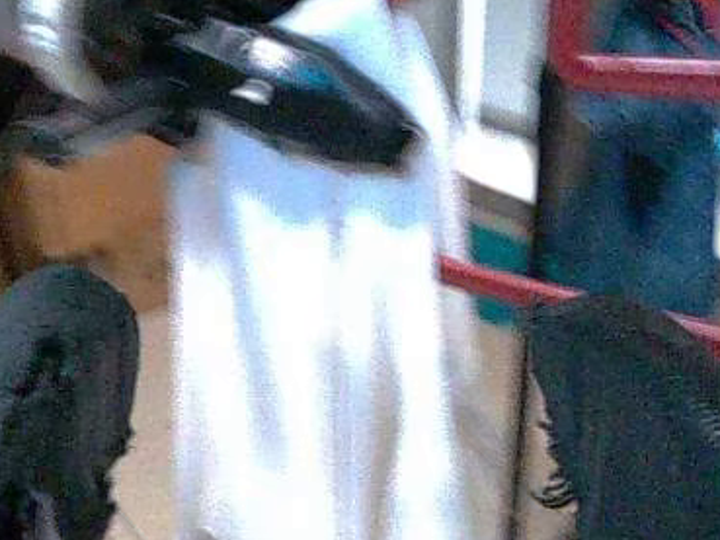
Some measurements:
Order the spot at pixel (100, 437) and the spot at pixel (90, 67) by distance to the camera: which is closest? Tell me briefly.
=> Should be the spot at pixel (100, 437).
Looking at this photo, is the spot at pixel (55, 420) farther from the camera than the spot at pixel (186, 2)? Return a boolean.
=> false
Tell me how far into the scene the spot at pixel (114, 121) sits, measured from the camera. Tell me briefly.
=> About 21.5 cm.
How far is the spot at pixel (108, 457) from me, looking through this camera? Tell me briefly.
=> About 8.3 cm.
